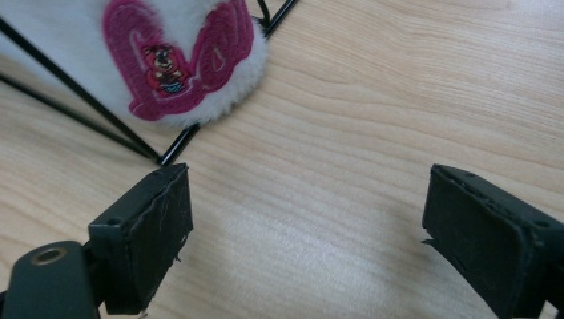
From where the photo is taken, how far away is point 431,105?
13.3 cm

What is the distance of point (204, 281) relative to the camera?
102 millimetres

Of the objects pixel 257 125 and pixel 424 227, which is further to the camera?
pixel 257 125

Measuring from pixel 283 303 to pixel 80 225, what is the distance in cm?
8.4

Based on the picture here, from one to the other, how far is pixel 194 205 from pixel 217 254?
0.072 ft

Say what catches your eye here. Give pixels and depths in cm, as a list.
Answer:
- hat [200, 60]: 10.4 cm

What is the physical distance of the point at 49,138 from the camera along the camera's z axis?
131 millimetres

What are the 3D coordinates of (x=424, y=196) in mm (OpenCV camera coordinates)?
(57, 15, 114)

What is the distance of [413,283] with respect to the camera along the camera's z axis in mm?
100

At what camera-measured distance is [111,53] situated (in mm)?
98

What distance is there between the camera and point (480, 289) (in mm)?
69

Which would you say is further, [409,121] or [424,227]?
[409,121]

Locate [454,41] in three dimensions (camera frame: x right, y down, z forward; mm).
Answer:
(91, -62, 151)

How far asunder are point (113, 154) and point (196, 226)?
52 mm

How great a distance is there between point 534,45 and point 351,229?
0.456 ft

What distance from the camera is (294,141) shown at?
127mm

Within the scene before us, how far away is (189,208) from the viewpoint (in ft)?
0.304
